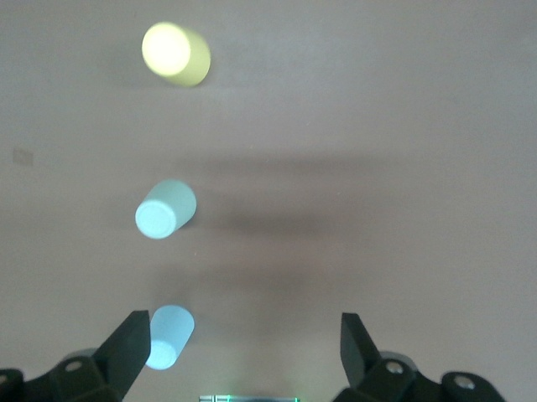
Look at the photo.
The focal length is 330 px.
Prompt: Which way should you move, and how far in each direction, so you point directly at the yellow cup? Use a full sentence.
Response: In the plane at right angles to the fingers, the tool must move to align with the yellow cup by 9.6 centimetres to the left and 20.7 centimetres up.

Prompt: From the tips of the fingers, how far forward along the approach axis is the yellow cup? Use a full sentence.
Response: The approach depth from the fingertips to the yellow cup is about 23.8 centimetres.

